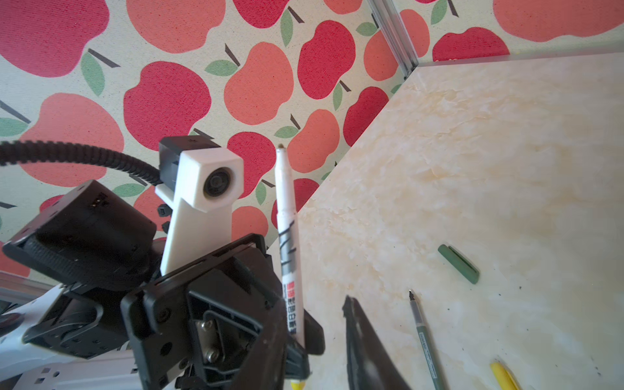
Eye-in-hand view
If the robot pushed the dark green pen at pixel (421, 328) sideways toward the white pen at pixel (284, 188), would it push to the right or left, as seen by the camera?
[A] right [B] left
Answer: B
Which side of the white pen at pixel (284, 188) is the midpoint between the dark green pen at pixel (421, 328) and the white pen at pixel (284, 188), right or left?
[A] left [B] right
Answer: B
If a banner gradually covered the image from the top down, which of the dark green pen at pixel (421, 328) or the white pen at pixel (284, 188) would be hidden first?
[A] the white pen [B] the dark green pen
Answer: A
